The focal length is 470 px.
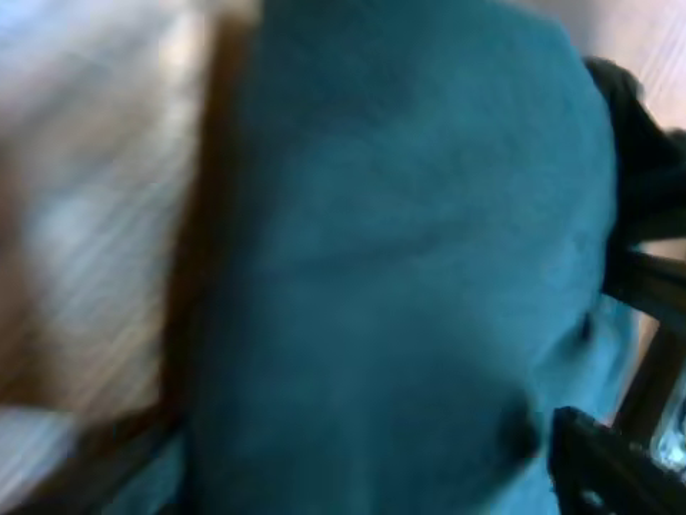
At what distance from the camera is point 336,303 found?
86 mm

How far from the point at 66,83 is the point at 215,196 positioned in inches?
1.07

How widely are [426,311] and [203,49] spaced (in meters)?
0.06

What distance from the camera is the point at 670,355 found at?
26.8cm

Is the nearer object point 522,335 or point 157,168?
point 157,168

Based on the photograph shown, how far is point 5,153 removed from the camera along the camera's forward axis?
6.7 cm

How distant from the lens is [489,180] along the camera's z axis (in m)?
0.10

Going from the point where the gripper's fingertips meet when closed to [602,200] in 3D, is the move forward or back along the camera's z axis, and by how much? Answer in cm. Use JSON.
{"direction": "forward", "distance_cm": 3.0}

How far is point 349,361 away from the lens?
88 millimetres

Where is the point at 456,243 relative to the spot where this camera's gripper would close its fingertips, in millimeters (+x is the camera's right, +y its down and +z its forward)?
(15, -37, 2)

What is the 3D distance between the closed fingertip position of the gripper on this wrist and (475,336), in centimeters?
2.6

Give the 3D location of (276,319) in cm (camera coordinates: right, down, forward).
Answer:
(-1.1, 1.1, 8.2)

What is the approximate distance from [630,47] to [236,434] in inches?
7.94

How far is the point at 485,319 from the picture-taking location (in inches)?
3.93

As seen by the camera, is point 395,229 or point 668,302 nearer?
point 395,229

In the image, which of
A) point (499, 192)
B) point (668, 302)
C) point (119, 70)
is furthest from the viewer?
point (668, 302)

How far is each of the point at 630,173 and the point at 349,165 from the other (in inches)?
3.90

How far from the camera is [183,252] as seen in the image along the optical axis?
0.280 ft

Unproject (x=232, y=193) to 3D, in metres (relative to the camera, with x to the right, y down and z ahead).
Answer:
(-0.019, -0.011, 0.085)

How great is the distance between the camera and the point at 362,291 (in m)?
0.09

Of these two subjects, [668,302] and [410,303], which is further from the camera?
[668,302]

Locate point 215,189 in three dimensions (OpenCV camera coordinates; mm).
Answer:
(-23, -12, 86)

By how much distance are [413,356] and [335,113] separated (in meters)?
0.05

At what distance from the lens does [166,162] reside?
80 mm

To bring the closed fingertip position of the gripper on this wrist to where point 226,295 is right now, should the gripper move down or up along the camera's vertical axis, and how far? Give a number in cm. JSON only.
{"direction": "up", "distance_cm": 2.7}

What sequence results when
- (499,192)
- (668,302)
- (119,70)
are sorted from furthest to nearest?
(668,302)
(499,192)
(119,70)

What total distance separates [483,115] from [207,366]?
73mm
